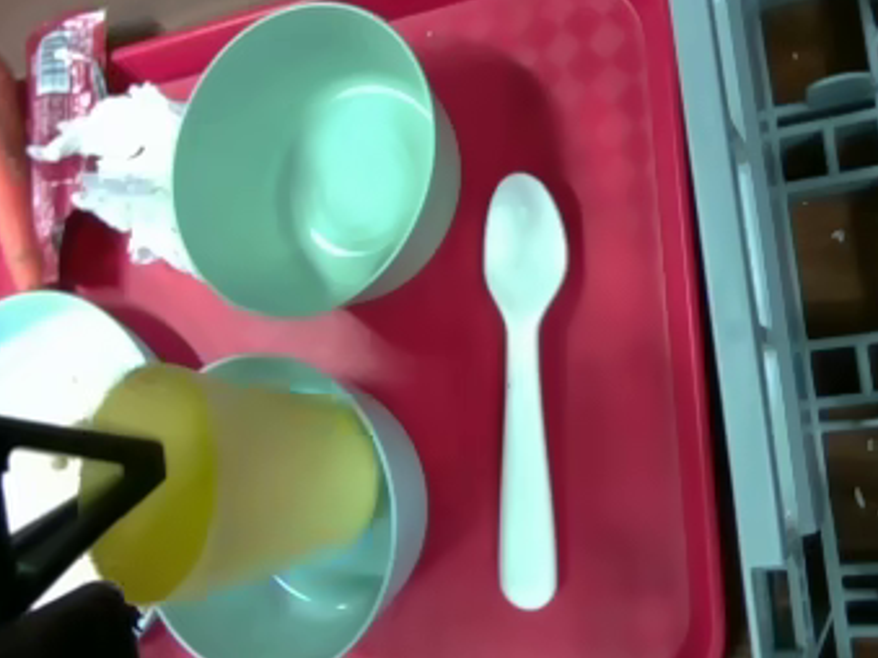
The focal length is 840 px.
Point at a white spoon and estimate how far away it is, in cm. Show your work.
Location: (524, 218)
Edge pixels: (525, 174), (525, 607)
Size in the image = 607 - 174 = 433 px
Real size ~ 16.0 cm
Depth = focal length * real size / size in the image = 840 * 16.0 / 433 = 31.0 cm
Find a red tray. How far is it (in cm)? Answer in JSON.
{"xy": [529, 19], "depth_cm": 33.6}
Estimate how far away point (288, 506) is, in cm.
27.5
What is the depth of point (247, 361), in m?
0.319
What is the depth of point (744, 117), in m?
0.224
